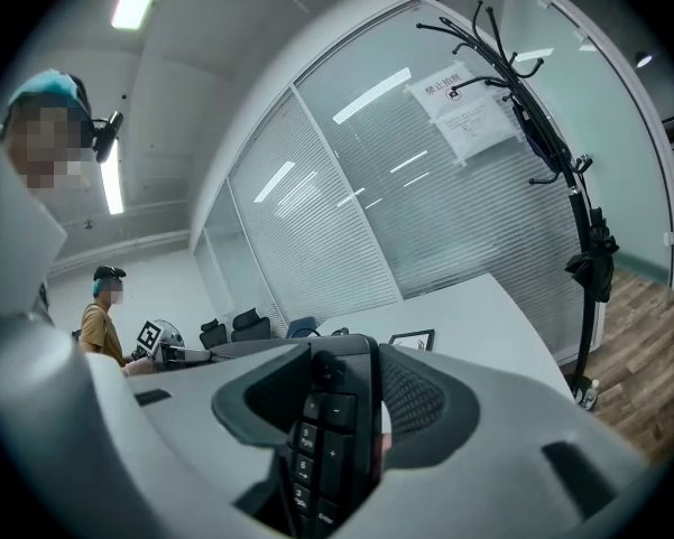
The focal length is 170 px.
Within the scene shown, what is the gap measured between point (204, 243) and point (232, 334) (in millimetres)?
1612

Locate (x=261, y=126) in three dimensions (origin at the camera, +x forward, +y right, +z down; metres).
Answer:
(1.059, -0.638, -1.181)

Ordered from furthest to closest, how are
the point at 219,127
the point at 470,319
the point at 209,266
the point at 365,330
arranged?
the point at 209,266 → the point at 219,127 → the point at 365,330 → the point at 470,319

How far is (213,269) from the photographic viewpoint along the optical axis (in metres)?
2.30

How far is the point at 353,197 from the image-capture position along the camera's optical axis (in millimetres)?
841

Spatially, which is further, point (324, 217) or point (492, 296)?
point (324, 217)

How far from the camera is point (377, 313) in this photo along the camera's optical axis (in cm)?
85.7

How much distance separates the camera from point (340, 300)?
3.592ft

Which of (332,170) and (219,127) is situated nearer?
(332,170)

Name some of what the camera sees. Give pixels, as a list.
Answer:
- coat rack [582,192]
- numpad keys [332,455]

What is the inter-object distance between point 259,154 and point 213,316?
3.03 meters

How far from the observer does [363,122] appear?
27.46 inches

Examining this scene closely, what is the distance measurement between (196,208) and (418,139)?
309.7 centimetres

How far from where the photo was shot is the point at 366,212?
33.45 inches

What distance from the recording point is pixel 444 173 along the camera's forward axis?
1.956 feet

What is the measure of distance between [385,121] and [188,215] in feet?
11.71

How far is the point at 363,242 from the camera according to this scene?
2.944ft

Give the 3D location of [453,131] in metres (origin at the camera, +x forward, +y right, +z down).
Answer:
(0.500, 0.505, -0.595)
